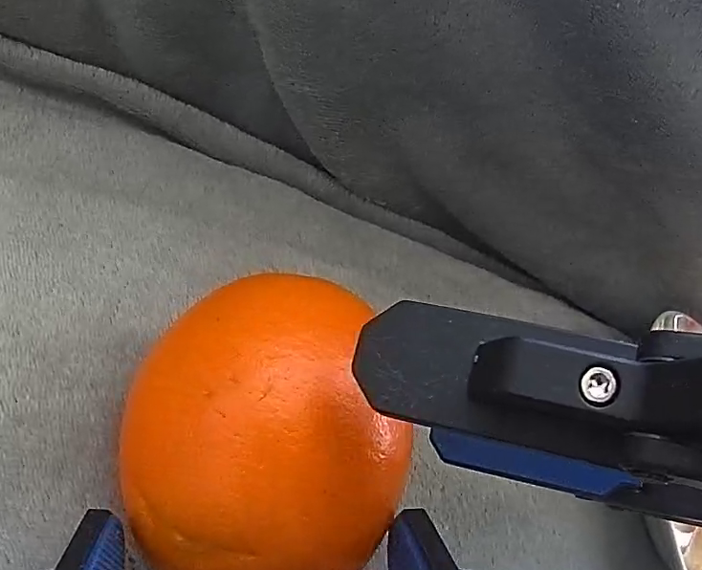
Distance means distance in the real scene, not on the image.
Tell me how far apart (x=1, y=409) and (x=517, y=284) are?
0.221 metres

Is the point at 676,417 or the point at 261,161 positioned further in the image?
the point at 261,161

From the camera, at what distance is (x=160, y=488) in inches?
4.08

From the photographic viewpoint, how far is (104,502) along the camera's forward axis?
0.125 m

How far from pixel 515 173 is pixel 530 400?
15.9 cm

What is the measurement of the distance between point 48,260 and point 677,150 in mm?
210

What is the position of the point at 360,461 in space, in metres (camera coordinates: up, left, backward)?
(-0.033, -0.002, -0.108)

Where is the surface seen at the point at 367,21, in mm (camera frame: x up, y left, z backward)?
(79, -7, -164)

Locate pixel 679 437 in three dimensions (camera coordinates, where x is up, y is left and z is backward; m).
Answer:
(-0.019, -0.047, -0.071)

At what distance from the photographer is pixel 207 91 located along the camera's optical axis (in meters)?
0.192

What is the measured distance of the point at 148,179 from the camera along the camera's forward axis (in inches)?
7.01

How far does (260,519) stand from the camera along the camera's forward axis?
101 mm

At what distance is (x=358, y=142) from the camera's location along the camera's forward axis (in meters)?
0.212

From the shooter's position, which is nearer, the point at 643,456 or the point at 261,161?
the point at 643,456

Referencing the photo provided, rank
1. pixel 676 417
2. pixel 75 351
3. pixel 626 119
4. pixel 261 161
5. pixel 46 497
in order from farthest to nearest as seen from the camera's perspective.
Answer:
pixel 261 161
pixel 626 119
pixel 75 351
pixel 46 497
pixel 676 417

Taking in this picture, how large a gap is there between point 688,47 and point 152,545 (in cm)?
19.4

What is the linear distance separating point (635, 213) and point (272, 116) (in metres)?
0.151

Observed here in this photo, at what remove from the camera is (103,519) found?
0.099 m

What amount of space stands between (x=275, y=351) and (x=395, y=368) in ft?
0.098

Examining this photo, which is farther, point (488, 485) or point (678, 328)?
point (678, 328)

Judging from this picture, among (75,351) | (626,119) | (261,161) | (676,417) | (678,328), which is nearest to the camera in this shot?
(676,417)

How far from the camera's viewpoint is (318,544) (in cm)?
10.4

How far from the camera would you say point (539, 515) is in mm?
207
